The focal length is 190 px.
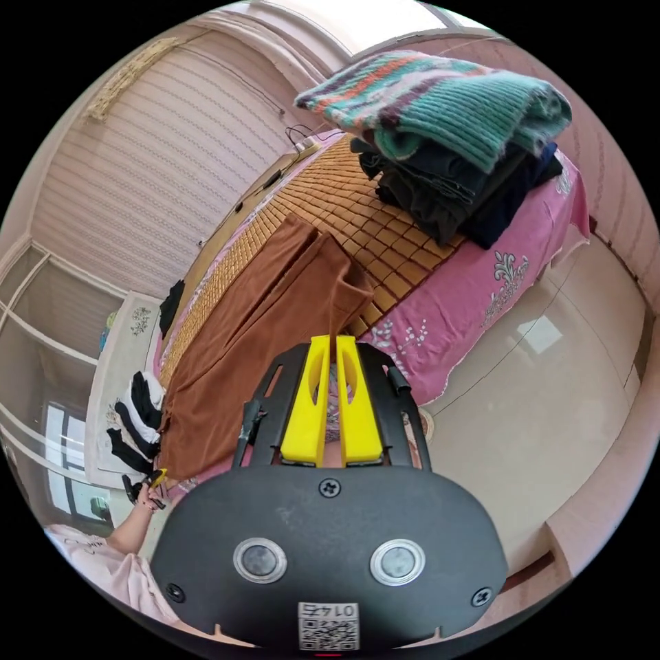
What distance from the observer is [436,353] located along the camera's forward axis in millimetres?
242

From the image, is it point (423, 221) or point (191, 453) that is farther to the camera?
point (191, 453)

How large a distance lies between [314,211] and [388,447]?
1.762 ft

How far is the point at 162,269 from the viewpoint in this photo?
1.600 meters

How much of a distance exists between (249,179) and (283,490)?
219.7 cm

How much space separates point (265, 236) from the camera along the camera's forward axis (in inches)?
23.38

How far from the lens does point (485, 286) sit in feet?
0.661

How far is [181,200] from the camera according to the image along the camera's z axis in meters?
1.245

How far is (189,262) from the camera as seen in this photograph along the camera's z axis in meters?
1.722

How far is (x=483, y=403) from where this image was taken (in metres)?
0.530

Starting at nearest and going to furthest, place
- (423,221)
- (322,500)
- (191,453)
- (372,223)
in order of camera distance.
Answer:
(322,500) < (423,221) < (372,223) < (191,453)

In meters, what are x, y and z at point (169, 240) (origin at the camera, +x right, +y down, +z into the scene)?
(-1.679, -1.006, 1.446)

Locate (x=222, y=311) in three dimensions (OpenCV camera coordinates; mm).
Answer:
(-361, -84, 586)

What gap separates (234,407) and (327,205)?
522 millimetres

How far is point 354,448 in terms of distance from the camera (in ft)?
0.197

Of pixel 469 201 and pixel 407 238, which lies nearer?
pixel 469 201

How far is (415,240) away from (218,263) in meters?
0.983

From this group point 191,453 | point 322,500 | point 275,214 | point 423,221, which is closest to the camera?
point 322,500

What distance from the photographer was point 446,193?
0.550 ft

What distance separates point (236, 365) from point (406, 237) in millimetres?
399

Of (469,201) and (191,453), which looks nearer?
(469,201)

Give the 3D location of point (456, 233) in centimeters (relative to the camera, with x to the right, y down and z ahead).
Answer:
(16.8, -13.8, 20.4)

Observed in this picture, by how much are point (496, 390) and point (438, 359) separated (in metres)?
0.528
